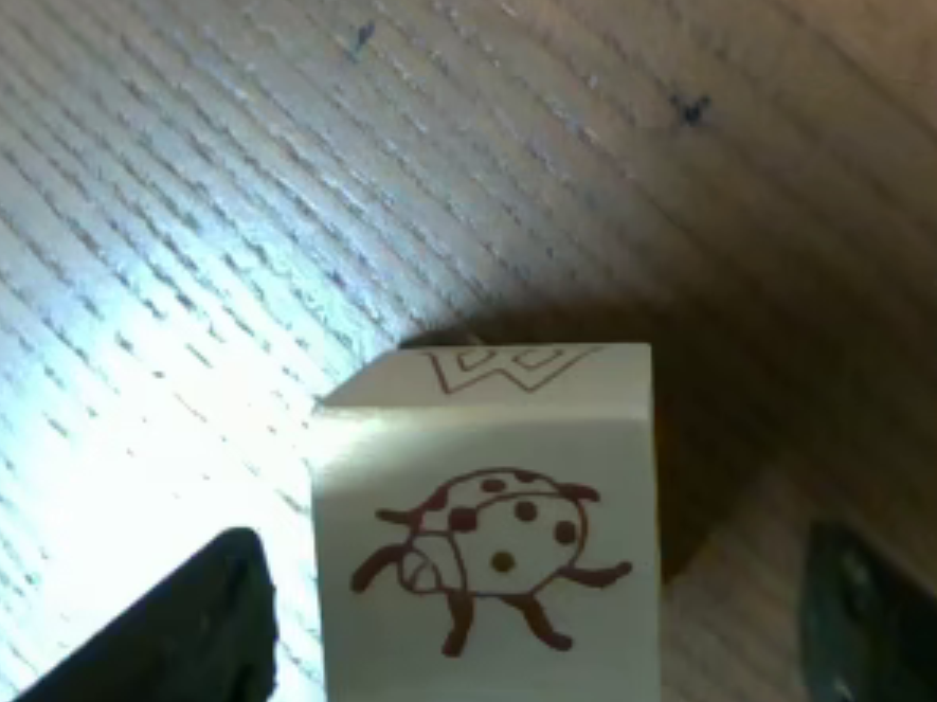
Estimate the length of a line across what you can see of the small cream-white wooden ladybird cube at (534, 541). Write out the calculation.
True span ≈ 3.0 cm
Edge pixels: (320, 546), (657, 539)
Span in the image = √((657 - 320)² + (546 - 539)²) = 337 px
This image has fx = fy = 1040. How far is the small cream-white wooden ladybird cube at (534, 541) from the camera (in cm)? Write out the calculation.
Depth = focal length · true span / span in the image = 1040 · 3.0 / 337 = 9.3 cm
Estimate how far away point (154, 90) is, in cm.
12.3
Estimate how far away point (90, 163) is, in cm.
12.5
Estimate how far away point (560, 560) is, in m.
0.091
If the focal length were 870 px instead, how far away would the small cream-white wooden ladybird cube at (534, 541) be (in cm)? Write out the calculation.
Depth = focal length · true span / span in the image = 870 · 3.0 / 337 = 7.7 cm
